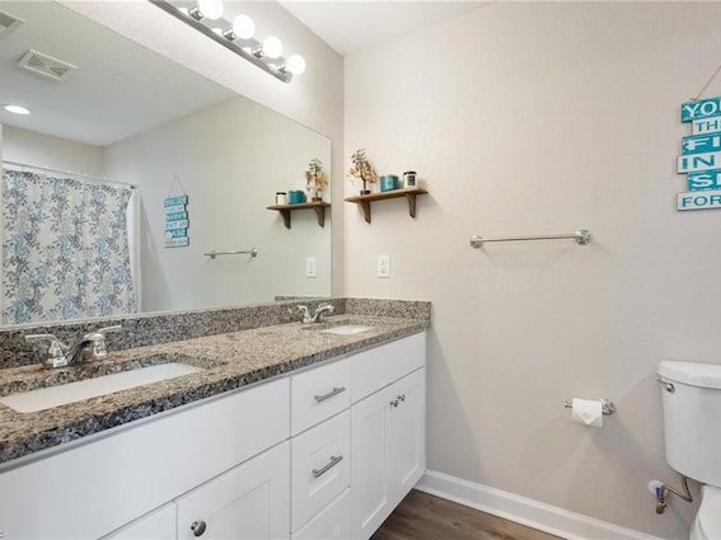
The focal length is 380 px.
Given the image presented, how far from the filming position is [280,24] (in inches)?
69.2

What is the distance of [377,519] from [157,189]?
1456 mm

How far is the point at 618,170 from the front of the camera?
4.76 ft

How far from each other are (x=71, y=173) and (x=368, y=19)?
1488 millimetres

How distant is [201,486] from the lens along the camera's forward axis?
81 cm

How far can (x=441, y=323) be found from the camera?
185cm

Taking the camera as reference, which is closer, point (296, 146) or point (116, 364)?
point (116, 364)

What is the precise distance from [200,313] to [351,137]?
4.25ft

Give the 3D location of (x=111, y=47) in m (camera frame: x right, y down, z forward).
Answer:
(-0.77, -0.69, 1.17)

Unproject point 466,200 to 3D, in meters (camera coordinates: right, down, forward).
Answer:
(0.51, -0.33, 1.78)

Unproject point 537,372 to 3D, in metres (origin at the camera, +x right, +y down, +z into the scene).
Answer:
(0.77, 0.45, 1.62)

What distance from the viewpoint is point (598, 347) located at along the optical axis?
4.92 ft

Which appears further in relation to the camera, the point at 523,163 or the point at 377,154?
the point at 377,154

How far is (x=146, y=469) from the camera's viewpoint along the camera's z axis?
0.72 meters

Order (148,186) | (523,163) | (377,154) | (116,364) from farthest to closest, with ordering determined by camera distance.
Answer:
(377,154), (523,163), (148,186), (116,364)

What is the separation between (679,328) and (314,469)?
1372 mm

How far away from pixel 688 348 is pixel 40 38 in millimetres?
2270

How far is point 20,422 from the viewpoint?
2.01ft

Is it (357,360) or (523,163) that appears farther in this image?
(523,163)

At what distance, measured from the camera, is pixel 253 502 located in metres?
0.92

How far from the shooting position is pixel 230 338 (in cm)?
138

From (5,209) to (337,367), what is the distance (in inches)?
39.1

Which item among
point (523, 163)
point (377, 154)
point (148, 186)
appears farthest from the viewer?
point (377, 154)
